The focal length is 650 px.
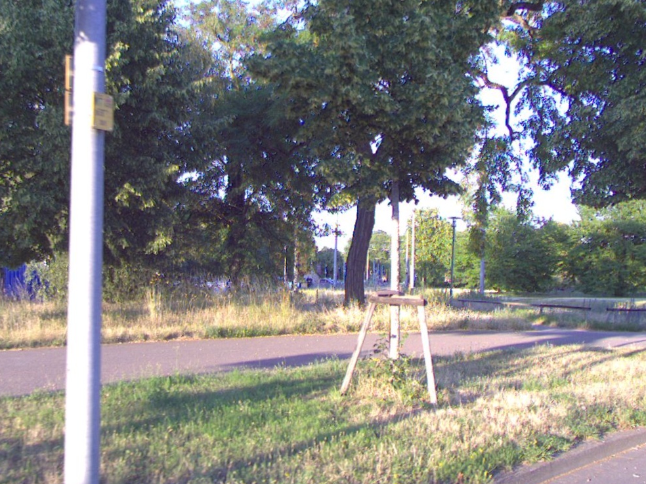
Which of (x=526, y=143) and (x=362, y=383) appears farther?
(x=526, y=143)

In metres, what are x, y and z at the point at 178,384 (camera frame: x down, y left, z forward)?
(1.66, 1.74, 7.67)

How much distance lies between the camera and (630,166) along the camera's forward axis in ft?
46.5

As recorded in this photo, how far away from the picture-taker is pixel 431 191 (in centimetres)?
819

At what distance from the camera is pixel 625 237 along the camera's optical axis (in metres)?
57.1

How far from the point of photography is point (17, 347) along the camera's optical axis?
425 inches

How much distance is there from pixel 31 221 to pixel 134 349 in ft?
10.7

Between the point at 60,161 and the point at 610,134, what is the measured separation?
11343 millimetres

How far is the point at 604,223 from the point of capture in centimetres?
5860

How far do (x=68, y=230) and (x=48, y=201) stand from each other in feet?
5.18

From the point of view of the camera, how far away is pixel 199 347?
11.9 metres

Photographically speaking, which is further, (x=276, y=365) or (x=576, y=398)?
(x=276, y=365)

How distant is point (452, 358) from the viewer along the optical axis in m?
11.8

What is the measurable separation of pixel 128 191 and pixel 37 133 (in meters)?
2.56

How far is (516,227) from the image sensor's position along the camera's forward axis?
2386 inches

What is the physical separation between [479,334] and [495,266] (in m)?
47.4

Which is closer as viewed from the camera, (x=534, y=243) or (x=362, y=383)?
(x=362, y=383)

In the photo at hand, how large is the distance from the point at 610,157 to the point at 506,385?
8.28 m

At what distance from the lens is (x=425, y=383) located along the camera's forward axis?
8.04 metres

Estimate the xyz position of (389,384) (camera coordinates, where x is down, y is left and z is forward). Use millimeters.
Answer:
(1612, -757, 7707)

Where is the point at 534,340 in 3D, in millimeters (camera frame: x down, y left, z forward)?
(2236, -4847, 15887)

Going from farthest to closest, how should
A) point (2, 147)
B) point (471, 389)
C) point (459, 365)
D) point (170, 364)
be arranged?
point (2, 147), point (459, 365), point (170, 364), point (471, 389)

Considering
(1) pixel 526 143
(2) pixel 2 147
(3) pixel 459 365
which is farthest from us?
(1) pixel 526 143
